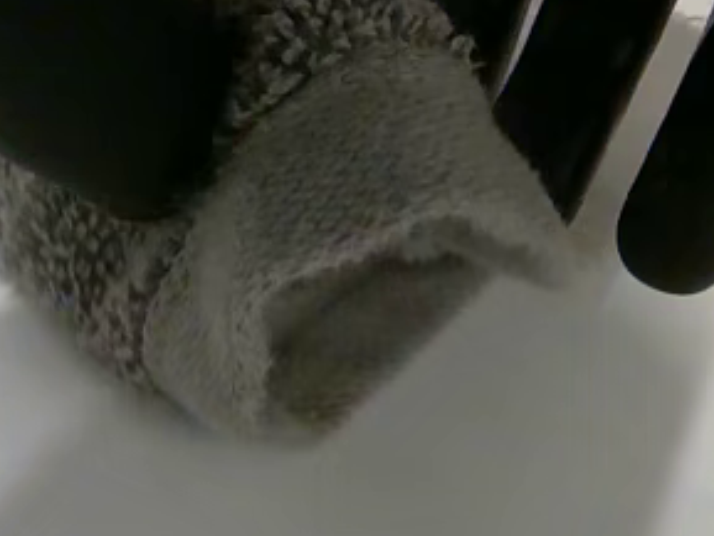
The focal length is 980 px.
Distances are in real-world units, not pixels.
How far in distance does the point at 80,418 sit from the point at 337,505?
35 millimetres

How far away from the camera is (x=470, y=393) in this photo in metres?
0.149

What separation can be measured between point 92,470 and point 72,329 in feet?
0.063

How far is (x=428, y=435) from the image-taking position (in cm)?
14.1

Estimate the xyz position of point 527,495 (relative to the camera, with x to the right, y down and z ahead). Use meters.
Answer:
(0.025, 0.033, 0.139)

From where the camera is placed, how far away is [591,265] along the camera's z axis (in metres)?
0.180

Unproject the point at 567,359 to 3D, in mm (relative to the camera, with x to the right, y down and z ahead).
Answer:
(35, 15, 161)

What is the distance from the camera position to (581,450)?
14.9cm

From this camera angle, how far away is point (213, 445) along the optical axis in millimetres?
127

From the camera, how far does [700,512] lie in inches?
5.83

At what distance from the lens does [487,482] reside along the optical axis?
0.453 ft

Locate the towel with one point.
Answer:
(317,223)

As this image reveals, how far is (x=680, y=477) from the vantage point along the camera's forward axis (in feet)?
0.498
